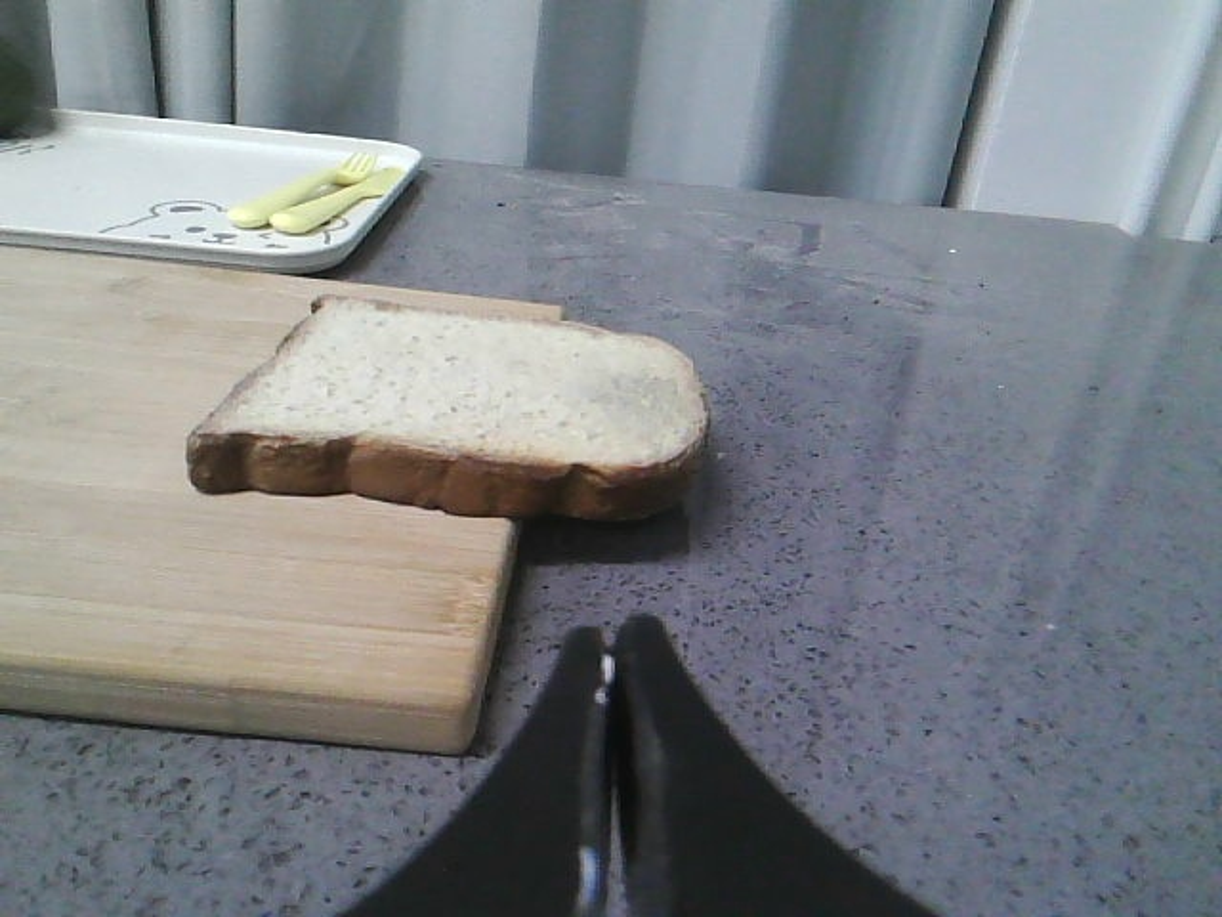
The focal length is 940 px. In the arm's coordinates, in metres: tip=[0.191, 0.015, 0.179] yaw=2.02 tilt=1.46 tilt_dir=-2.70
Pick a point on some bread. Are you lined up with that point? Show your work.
Bread: at (461, 402)
Going straight down, the gripper lands: below the image
Offset right in the image ~ -0.045 m
Offset up in the image ~ 0.165 m
Image right, in the arm's axes = (cos(yaw), sin(yaw)) = (cos(2.02), sin(2.02)) = (-0.434, 0.901)
Image up, in the arm's axes = (-sin(yaw), cos(yaw)) = (-0.901, -0.434)
Move = offset right * image right + offset up * image up = -0.045 * (-0.434, 0.901) + 0.165 * (-0.901, -0.434) = (-0.129, -0.112) m
Target = tip + move = (0.191, 0.015) + (-0.129, -0.112) = (0.062, -0.097) m
Distance to move = sqrt((-0.129)**2 + (-0.112)**2) = 0.171 m
Lined up (within 0.02 m)? 0.171 >= 0.02, so no
